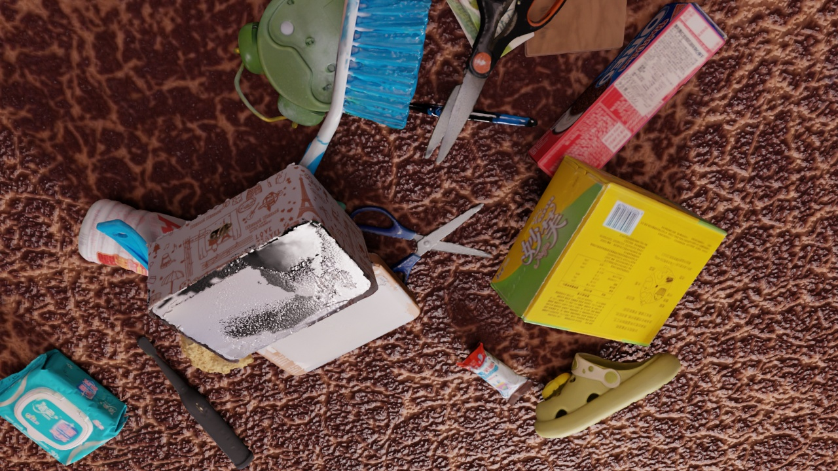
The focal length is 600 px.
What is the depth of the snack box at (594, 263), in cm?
62.9
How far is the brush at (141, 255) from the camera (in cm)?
62.8
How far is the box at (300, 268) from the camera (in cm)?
61.3
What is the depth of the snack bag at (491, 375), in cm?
74.1
